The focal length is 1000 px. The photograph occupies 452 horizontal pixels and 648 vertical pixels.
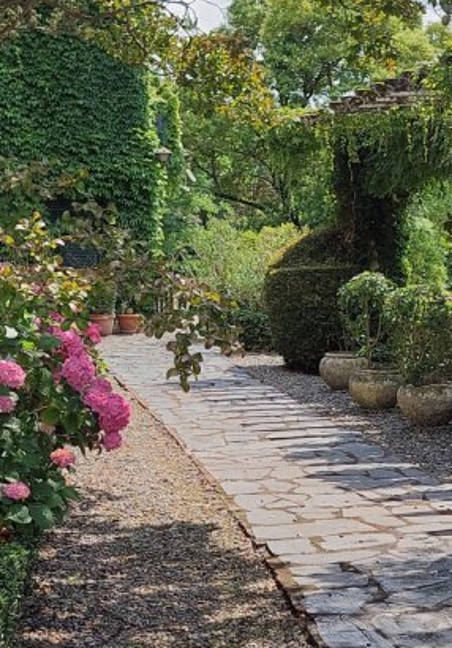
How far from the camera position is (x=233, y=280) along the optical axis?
16.2 meters

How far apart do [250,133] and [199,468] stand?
17.0 meters

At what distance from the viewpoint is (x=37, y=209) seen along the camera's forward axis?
188 inches

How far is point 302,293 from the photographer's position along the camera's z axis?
12.0m

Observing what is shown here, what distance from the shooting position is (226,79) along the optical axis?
27.1ft

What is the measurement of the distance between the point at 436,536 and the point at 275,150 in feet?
28.7

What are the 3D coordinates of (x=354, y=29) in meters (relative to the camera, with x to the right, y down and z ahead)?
(0.91, -2.09, 7.03)

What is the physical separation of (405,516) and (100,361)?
1.91 metres

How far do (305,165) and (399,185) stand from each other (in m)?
1.69

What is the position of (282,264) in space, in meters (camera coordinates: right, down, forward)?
(0.71, -0.75, 12.72)

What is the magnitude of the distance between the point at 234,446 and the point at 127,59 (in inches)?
134

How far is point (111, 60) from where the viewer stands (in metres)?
17.9

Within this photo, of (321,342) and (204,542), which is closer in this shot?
(204,542)

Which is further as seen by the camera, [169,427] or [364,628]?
[169,427]

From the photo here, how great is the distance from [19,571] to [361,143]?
9342mm

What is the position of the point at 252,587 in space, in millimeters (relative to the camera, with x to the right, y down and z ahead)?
(116, 1156, 4484)

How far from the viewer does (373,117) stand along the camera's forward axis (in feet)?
38.2

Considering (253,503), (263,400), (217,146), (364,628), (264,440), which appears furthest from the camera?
(217,146)

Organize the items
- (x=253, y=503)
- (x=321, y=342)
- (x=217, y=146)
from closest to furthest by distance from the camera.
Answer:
(x=253, y=503)
(x=321, y=342)
(x=217, y=146)

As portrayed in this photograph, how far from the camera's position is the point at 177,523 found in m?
5.60

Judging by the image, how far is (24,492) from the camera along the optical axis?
12.9 ft

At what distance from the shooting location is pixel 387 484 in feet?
20.8

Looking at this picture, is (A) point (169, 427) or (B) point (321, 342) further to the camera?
(B) point (321, 342)
